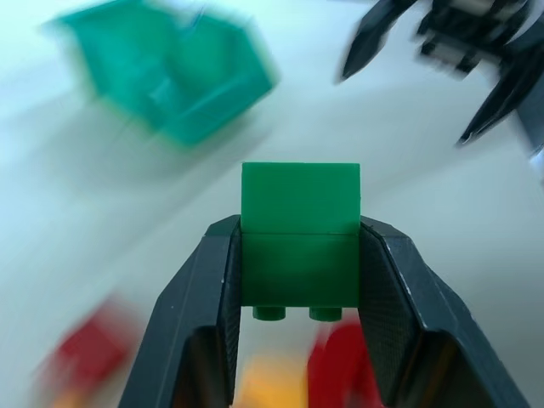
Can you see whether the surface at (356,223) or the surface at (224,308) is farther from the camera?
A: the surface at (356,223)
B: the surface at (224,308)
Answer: A
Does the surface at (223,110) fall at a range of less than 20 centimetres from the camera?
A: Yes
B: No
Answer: B
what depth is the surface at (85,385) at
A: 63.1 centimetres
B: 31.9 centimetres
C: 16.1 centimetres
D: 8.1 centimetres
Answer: C
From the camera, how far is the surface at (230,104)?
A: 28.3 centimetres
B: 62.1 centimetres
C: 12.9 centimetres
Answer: A
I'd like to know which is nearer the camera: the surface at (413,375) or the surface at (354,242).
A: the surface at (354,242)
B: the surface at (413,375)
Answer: B
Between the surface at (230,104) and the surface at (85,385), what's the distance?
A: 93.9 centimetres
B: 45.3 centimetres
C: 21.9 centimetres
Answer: C
